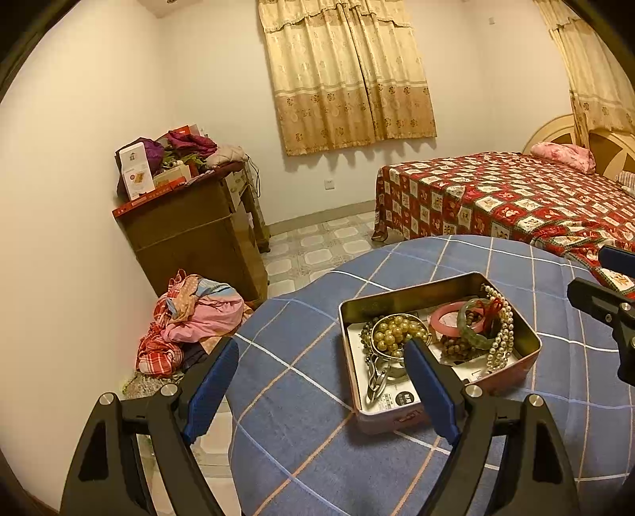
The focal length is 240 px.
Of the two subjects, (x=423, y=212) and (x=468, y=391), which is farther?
(x=423, y=212)

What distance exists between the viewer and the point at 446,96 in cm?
181.6

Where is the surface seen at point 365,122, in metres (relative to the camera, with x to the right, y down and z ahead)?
(0.413, -1.358, 1.875)

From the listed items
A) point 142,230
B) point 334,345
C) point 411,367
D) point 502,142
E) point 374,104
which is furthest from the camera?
point 502,142

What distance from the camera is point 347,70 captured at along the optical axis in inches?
63.09

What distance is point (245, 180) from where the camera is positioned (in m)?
1.663

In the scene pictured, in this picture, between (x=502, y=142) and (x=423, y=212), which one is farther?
(x=502, y=142)

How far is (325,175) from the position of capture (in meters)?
2.166

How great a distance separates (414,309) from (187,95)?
2.406 m

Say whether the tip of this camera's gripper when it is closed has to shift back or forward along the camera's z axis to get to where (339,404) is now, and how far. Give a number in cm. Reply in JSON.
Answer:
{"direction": "forward", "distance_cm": 9.2}

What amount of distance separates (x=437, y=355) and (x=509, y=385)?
0.096 metres

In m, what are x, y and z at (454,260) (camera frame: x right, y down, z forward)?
(0.236, -0.023, 0.383)

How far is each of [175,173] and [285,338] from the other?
44.49 inches

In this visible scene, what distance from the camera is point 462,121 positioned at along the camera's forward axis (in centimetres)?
197.0

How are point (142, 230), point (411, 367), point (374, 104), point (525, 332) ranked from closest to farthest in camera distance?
1. point (411, 367)
2. point (525, 332)
3. point (142, 230)
4. point (374, 104)

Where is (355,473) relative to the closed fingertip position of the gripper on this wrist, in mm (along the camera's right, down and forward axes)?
(30, 136, 25)

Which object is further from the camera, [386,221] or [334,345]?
[386,221]

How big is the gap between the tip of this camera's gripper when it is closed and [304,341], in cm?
17.9

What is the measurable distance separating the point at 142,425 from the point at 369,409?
0.209 m

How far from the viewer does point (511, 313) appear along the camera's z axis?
0.204 metres

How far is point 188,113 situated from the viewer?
1.596 meters

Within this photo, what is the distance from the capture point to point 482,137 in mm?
2078

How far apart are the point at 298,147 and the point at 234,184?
99.2 cm

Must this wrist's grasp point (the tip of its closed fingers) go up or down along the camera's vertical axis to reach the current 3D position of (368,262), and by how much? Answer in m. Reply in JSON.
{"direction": "up", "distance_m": 0.054}

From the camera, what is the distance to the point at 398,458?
6.37 inches

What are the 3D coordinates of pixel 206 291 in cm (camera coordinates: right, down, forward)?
(-53.5, 8.7, 107.0)

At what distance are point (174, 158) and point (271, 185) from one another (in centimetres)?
111.9
